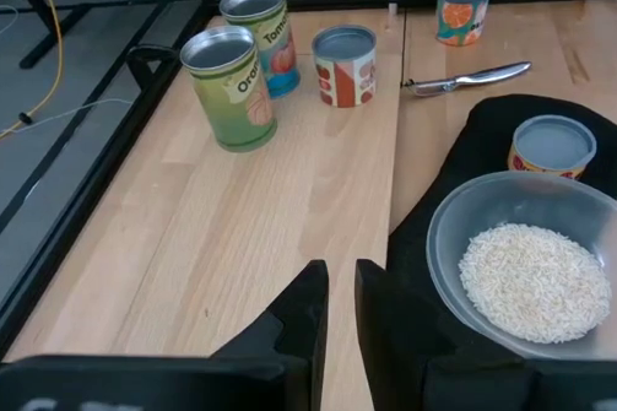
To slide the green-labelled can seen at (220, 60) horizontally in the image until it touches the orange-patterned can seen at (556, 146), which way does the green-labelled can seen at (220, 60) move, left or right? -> Right.
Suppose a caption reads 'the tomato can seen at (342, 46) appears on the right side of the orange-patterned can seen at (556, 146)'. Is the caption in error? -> Yes.
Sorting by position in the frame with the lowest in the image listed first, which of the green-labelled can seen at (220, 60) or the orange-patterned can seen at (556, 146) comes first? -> The orange-patterned can.
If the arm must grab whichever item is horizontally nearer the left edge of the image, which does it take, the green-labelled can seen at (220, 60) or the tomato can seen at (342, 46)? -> The green-labelled can.
